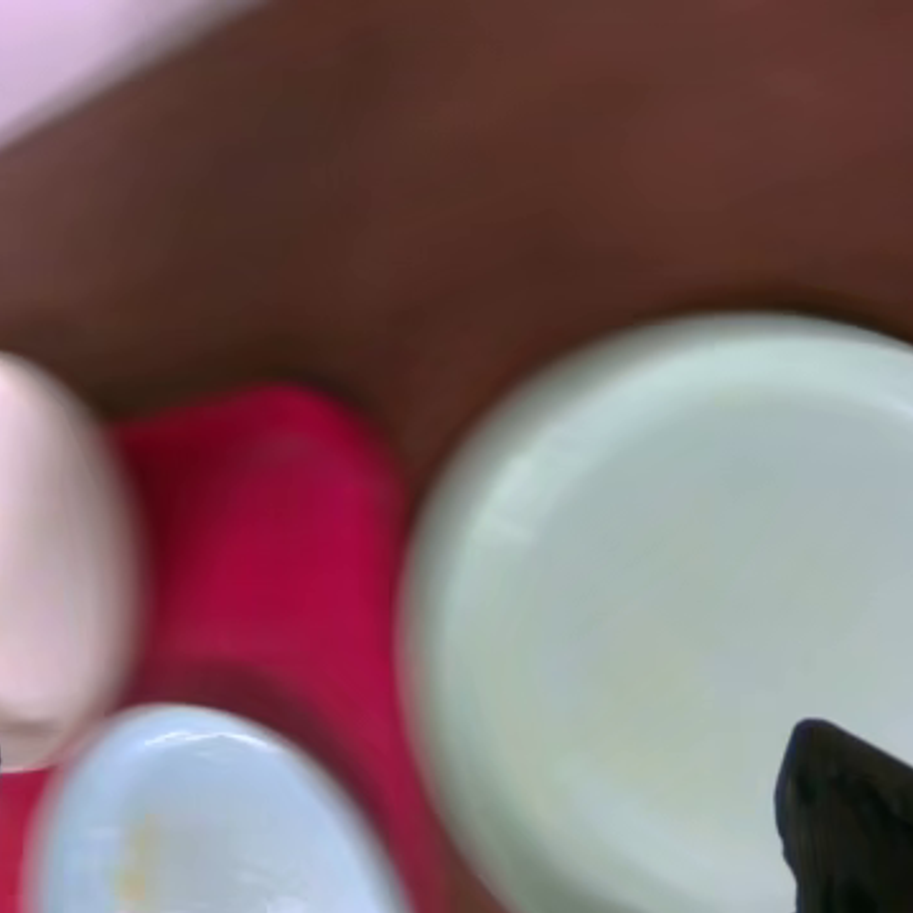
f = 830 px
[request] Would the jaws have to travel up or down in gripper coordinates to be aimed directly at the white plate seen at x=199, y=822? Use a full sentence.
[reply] In the gripper's frame, pointing straight at the white plate seen at x=199, y=822 requires the gripper to move down.
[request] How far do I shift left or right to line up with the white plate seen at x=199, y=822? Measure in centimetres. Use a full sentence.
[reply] The left/right displacement of the white plate seen at x=199, y=822 relative to the tool tip is 7.3 centimetres to the left.
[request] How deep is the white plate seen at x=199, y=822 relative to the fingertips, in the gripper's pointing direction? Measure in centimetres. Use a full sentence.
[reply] Along where the gripper points, the separation between its tips and the white plate seen at x=199, y=822 is 16.3 centimetres.
